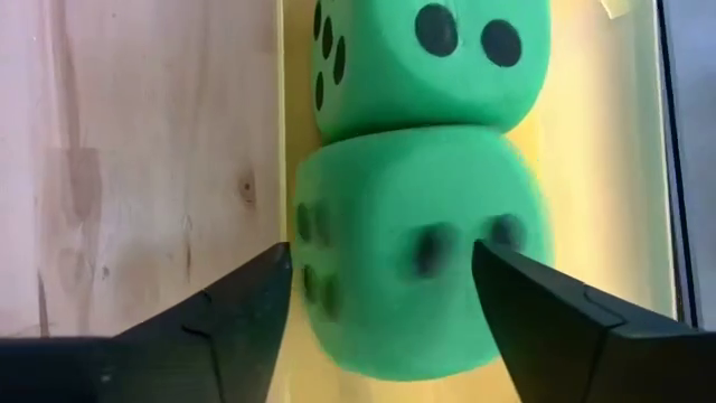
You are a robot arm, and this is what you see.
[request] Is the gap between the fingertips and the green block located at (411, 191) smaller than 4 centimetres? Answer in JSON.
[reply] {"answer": true}
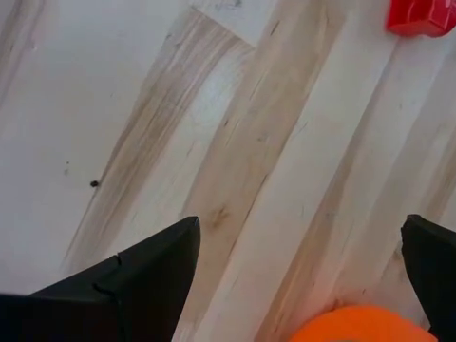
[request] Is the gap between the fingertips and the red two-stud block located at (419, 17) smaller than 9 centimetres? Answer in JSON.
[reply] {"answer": false}
